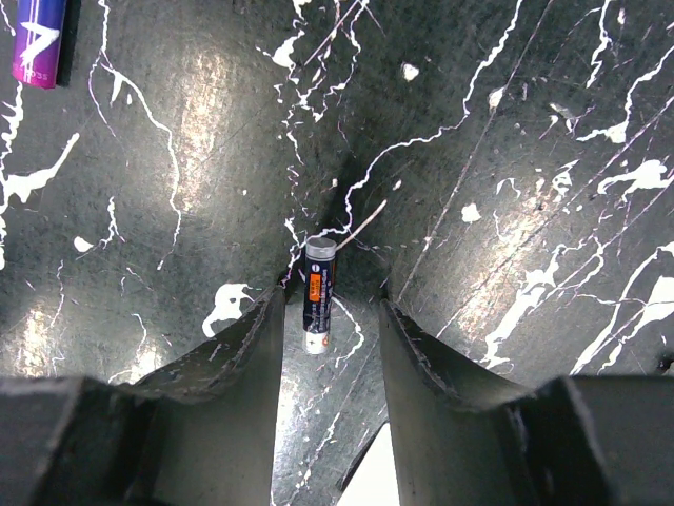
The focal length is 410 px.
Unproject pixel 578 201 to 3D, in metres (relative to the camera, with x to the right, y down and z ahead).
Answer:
(0.078, -0.018, 0.134)

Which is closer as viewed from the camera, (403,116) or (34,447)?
(34,447)

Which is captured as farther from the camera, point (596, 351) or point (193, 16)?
point (596, 351)

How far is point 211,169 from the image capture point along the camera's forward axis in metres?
0.134

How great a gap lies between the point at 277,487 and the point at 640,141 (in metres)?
0.202

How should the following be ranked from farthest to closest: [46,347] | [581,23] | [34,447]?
[46,347] > [581,23] > [34,447]

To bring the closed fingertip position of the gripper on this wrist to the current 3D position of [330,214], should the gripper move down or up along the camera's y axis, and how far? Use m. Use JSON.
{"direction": "up", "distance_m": 0.034}

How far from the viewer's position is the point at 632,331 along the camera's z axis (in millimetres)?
153

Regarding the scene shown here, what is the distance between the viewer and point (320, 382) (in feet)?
0.550

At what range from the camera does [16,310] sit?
0.159 metres

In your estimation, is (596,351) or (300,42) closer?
(300,42)

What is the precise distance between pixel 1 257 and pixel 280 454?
0.137 meters

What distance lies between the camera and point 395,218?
138 mm

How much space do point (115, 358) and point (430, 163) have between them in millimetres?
144

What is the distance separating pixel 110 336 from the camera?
6.38 inches

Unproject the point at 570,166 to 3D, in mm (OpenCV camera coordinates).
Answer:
(73, -29, 130)

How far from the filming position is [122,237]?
0.145 metres

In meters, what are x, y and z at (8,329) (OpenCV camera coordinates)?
(-0.133, 0.029, 0.163)

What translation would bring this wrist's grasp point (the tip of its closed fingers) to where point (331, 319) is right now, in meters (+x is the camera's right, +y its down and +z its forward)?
(-0.002, 0.004, 0.007)

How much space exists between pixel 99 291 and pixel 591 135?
177 mm

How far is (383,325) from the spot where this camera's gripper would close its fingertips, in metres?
0.021

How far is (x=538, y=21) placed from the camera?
0.374 ft

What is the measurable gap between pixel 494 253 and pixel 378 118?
0.199 feet

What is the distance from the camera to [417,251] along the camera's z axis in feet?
0.469

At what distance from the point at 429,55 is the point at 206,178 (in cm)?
7.8

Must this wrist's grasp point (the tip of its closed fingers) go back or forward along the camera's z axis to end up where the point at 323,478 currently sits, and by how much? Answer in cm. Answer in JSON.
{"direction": "forward", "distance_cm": 4.2}

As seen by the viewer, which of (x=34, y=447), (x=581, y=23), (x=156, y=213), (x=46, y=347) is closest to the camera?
(x=34, y=447)
